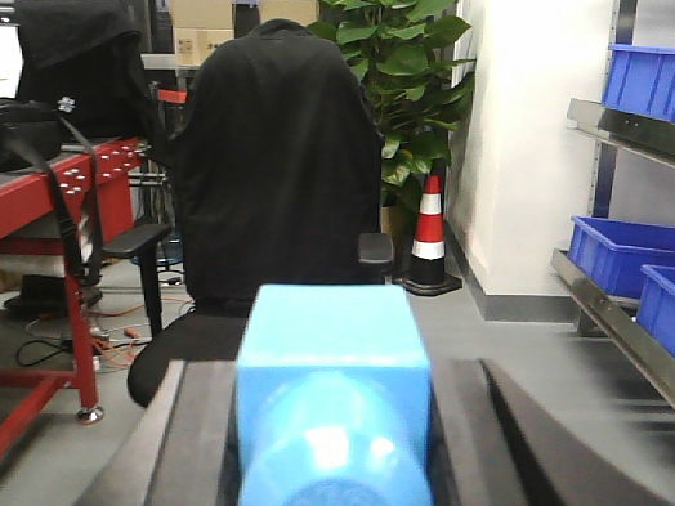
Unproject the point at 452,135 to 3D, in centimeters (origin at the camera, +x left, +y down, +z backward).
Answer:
(-56.0, -57.0, -311.5)

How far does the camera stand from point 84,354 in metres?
1.94

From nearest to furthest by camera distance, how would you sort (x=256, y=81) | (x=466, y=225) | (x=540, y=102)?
(x=256, y=81)
(x=540, y=102)
(x=466, y=225)

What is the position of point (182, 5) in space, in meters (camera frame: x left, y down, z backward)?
(0.689, -1.102, -2.842)

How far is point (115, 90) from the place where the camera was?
208.8 centimetres

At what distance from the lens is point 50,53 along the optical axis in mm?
2010

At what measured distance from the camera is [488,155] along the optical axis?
2.53 meters

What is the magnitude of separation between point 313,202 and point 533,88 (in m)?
1.10

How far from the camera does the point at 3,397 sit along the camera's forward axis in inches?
82.14

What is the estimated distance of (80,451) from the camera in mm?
1803

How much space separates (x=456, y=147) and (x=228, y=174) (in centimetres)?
162.5

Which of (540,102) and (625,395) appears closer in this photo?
(625,395)

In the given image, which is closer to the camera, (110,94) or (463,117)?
(110,94)

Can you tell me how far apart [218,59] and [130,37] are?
471 mm

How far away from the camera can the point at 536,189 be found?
7.948ft

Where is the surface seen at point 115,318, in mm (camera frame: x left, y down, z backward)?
(896, 265, -2609)

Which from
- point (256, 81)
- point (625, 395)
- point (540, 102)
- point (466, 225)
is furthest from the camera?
point (466, 225)

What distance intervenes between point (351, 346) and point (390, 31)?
2720mm

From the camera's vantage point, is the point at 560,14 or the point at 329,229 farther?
the point at 560,14

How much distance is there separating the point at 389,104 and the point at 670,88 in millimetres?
1325

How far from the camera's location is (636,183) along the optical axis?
239.0 centimetres

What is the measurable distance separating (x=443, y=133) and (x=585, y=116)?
0.90 metres

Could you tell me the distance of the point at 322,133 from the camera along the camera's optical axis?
5.469 ft
